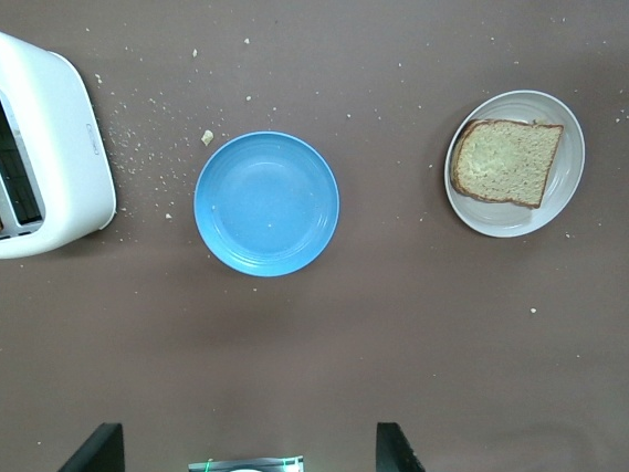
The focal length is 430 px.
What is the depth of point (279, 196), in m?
0.598
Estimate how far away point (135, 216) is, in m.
0.601
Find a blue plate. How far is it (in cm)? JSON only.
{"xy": [268, 202], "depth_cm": 60.0}
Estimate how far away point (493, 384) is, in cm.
70.4
